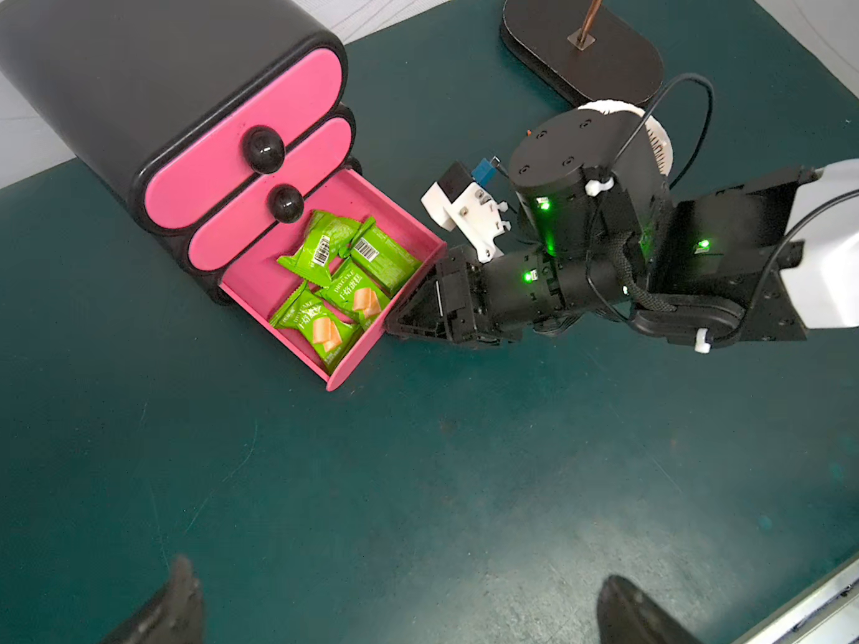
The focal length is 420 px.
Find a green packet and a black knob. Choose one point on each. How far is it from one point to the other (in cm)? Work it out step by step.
Green packet: pixel (303, 312), depth: about 39.3 cm
Black knob: pixel (261, 141), depth: about 28.8 cm
Offset across the image: about 9.9 cm
Depth offset = 39.3 - 28.8 = 10.5 cm
Straight-line distance = sqrt(offset across the image^2 + depth offset^2) = sqrt(9.9^2 + 10.5^2) = 14.4 cm
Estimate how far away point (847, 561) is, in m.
0.36
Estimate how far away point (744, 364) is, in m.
0.41
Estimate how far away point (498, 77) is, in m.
0.51
